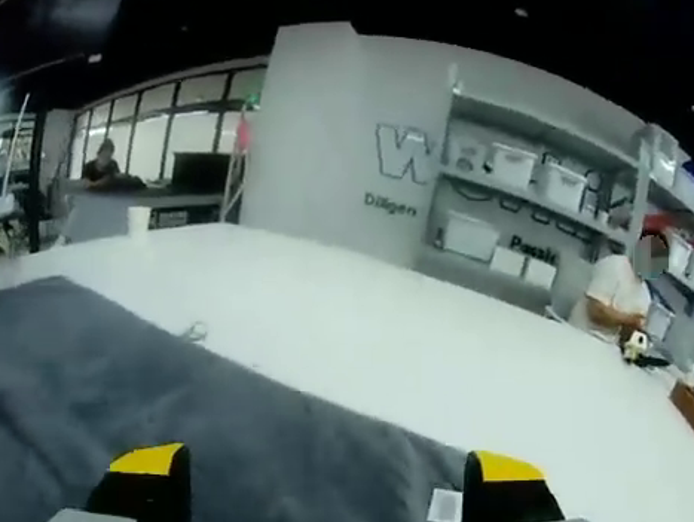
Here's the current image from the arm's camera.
### what is distance of point [347, 240] to the camera
I need it in feet. Answer in JSON.
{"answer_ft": 9.3}

### depth from camera for point [156, 165]
I need it in feet. Answer in JSON.
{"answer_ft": 12.8}

### Estimate depth: point [534, 385]. I need it in feet. Answer in JSON.
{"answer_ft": 1.4}

